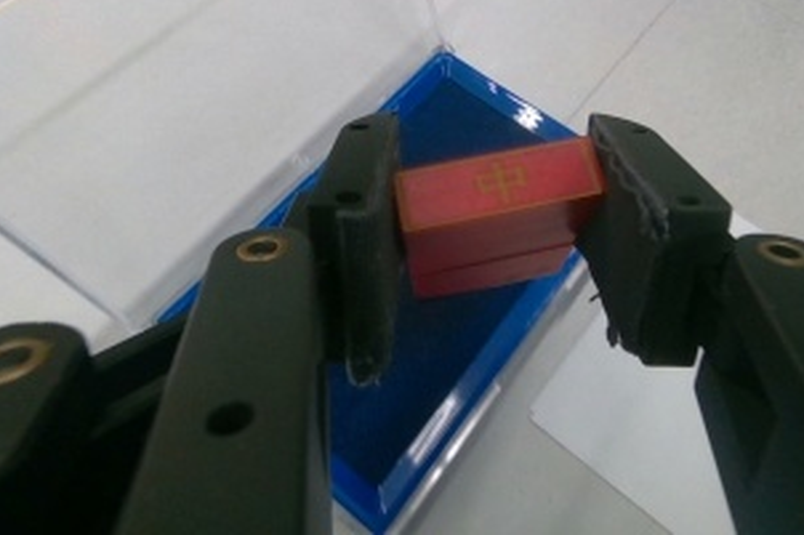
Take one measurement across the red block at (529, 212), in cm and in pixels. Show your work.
True size: about 3.6 cm
Edges: (402, 236), (601, 199)
Size in pixels = sqrt((601 - 402)^2 + (236 - 199)^2) = 202 px
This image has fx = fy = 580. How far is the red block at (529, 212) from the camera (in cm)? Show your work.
Depth = focal length * true size / size in pixels = 580 * 3.6 / 202 = 10.3 cm
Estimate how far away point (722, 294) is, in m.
0.078
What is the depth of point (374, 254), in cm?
8.2
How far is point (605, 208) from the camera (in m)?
0.101
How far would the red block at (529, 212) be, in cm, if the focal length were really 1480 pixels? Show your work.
Depth = focal length * true size / size in pixels = 1480 * 3.6 / 202 = 26.4 cm
